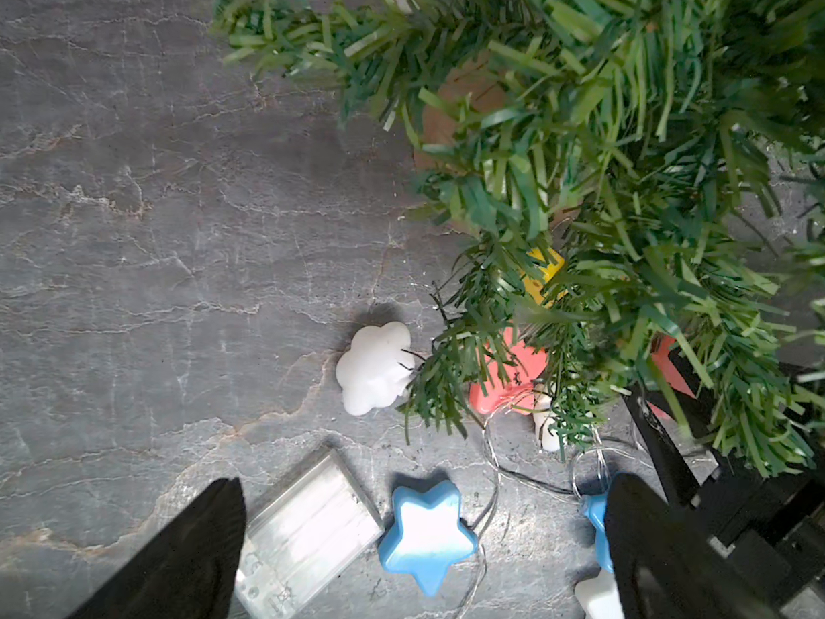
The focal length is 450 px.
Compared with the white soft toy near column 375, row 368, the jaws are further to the right in the image.
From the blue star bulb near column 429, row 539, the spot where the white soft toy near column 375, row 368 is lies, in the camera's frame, 3.1 cm left, 10.2 cm up and 1.8 cm back.
